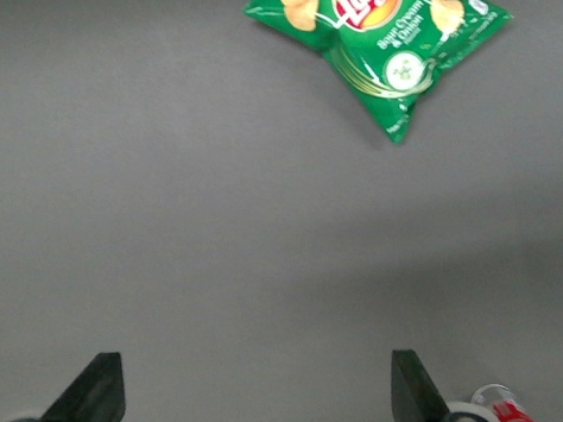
1. What is the distance between the camera and the spot at pixel [512, 263]? Tell me briefly.
About 52.8 cm.
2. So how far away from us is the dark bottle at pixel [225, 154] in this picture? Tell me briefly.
I can't spot any dark bottle.
3. Find a chips bag. Give the pixel, then the depth in cm.
[379, 2], 41.3 cm
